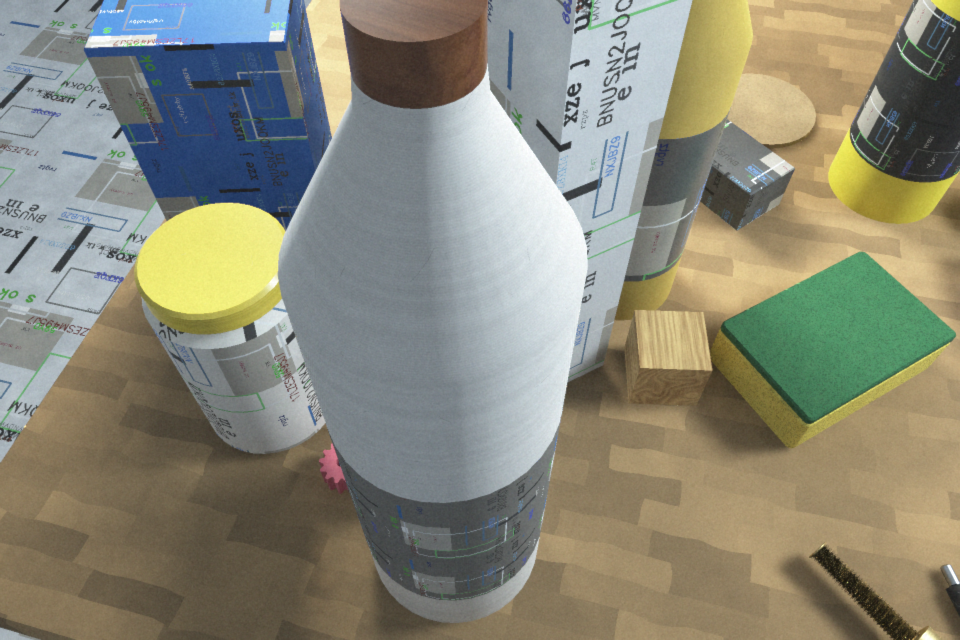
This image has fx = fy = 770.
What's the distance to the bolt near (870, 599) from the camera position, in metres? 0.374 meters
Distance of the coaster near (772, 111) relative to the sponge near (828, 347), in metres? 0.248 meters
From where this photo was taken, how far away is the sponge near (828, 347), in metres? 0.435 meters
I'd like to know the distance between the bolt near (870, 599) and the bottle near (436, 309). Measure in metres. 0.309 meters
If I drew a straight line from the point at (201, 170) to the point at (556, 203), how long would it be, in metres? 0.320 meters
Has the coaster near (772, 111) got more than 1 meter of space between it and the camera? No
How far away from the viewer does the bottle near (436, 309) sit, in metres? 0.184 meters
